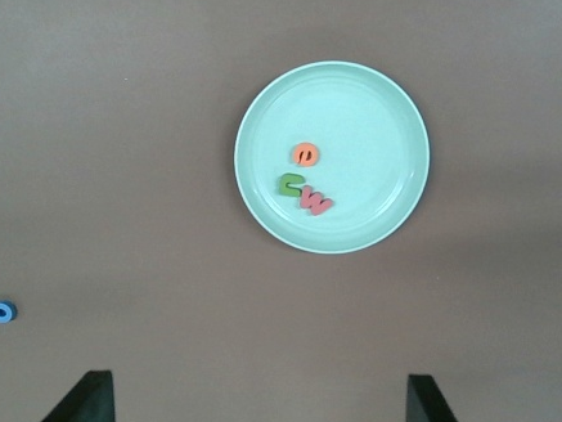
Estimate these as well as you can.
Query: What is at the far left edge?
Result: It's a small blue ring-shaped piece, partly cut off by the edge of the picture.
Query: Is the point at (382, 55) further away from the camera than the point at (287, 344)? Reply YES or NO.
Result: NO
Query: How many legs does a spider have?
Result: A spider has eight legs.
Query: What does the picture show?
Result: A pale turquoise plate holding small orange, green and pinkish-red letter-like pieces sits on a plain grey-brown surface, with a small blue piece at the left and dark gripper tips at the bottom.
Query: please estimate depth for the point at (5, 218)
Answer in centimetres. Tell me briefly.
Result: 56.6 cm or so.
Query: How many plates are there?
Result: There is one plate.
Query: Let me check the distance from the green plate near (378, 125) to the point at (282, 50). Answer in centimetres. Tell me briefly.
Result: Roughly 12.5 cm in a straight line.
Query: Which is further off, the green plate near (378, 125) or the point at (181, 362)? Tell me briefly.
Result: That would be the point at (181, 362).
